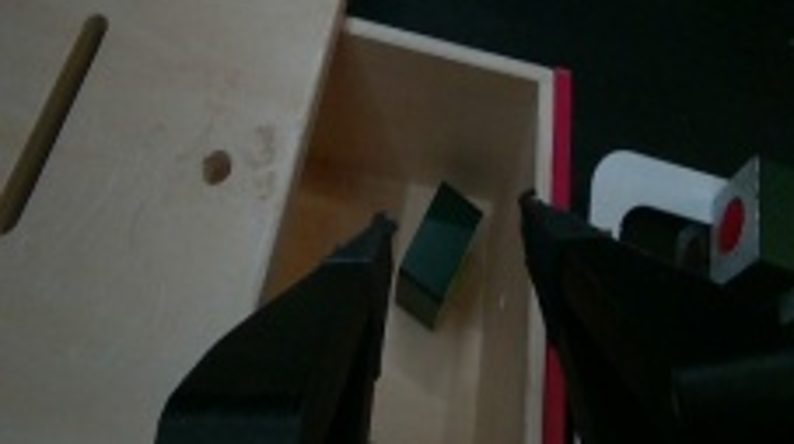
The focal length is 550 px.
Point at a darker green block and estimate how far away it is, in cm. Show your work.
Location: (435, 256)
Endpoints: (409, 244), (460, 267)
Size in the image = √((460 − 409)² + (267 − 244)²) = 56 px
Actual size ≈ 2.2 cm
Distance = focal length × actual size ÷ size in the image = 550 × 2.2 ÷ 56 = 21.6 cm
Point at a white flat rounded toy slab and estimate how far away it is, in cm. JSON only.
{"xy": [634, 187], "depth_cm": 25.7}
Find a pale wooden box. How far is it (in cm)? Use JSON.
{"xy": [176, 82], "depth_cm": 16.7}
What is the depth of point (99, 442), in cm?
13.1
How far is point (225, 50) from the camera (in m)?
0.173
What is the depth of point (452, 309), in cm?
25.0
